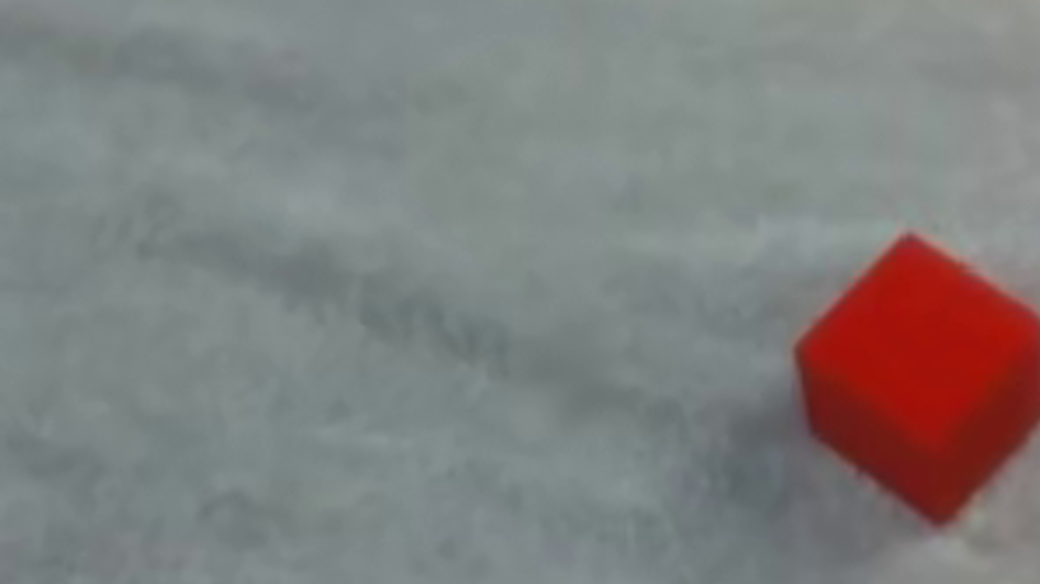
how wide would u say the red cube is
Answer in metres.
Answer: About 0.048m across.
